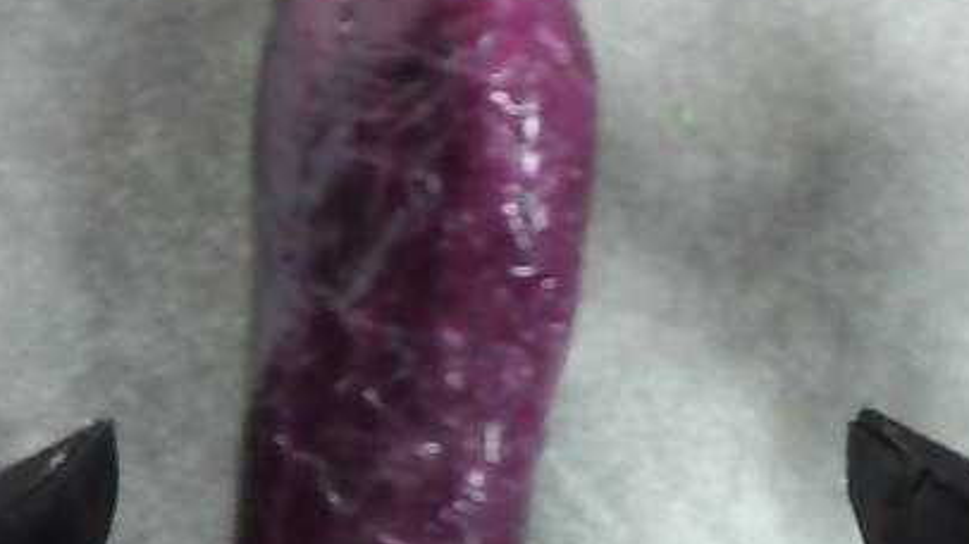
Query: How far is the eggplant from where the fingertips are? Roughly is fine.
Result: 2 centimetres.
